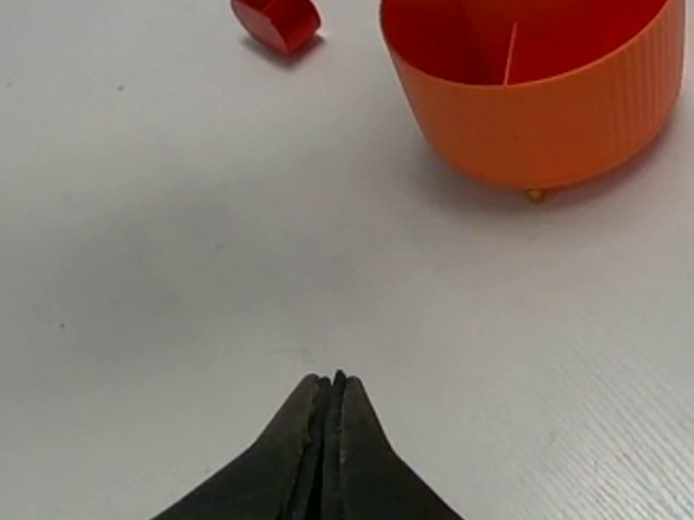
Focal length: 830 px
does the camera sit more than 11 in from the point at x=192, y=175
Yes
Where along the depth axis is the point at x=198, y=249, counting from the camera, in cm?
51.3 cm
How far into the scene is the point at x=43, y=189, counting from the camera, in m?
0.599 m
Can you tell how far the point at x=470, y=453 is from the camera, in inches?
15.0 in
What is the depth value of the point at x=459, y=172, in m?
0.452 m
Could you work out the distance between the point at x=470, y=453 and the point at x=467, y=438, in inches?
0.3 in
